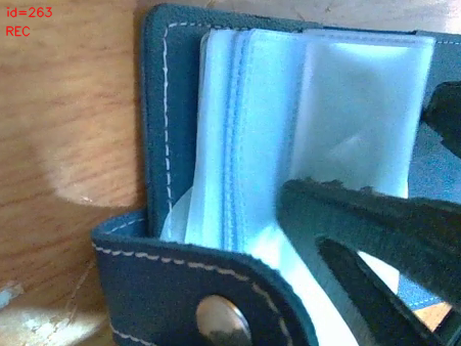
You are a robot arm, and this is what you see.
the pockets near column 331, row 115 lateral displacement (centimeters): 4 right
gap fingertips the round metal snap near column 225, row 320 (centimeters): 4
